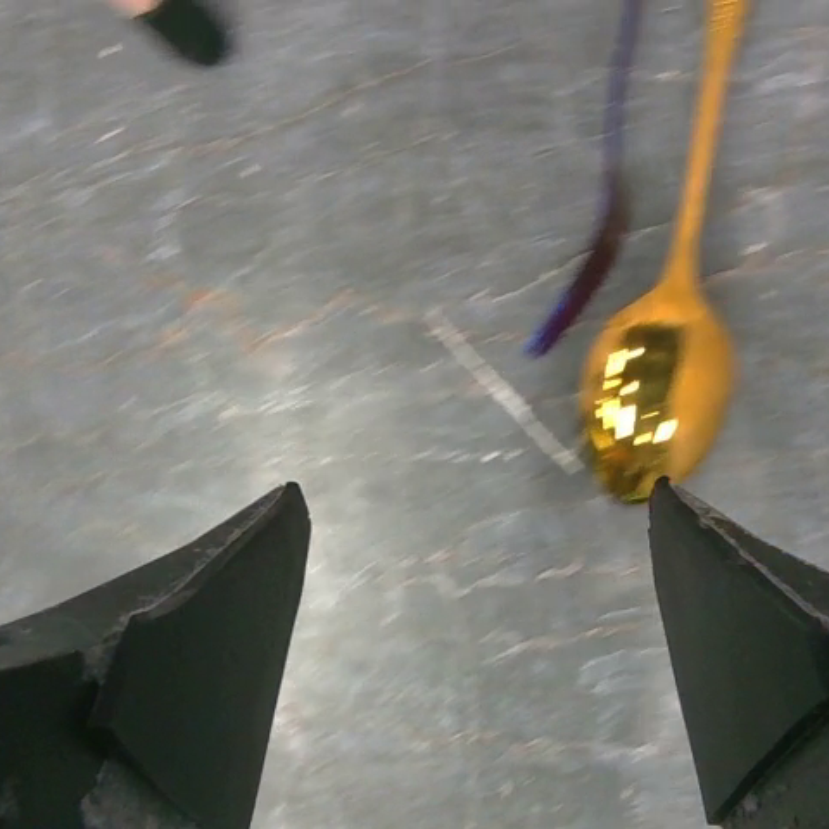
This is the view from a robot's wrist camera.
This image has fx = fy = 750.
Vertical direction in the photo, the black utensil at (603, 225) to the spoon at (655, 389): down.
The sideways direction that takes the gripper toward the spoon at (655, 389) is right.
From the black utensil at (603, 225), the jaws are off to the left as seen in the photo.
